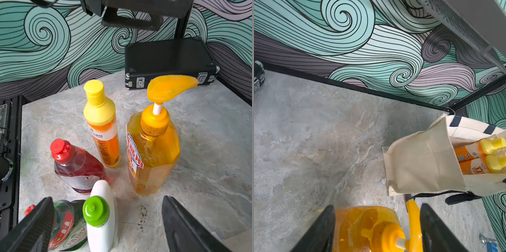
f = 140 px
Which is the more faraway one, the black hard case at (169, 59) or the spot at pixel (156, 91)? the black hard case at (169, 59)
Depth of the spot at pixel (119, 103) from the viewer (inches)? around 20.1 in
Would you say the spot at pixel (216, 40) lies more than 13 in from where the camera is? yep
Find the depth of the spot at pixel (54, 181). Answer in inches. around 14.1 in
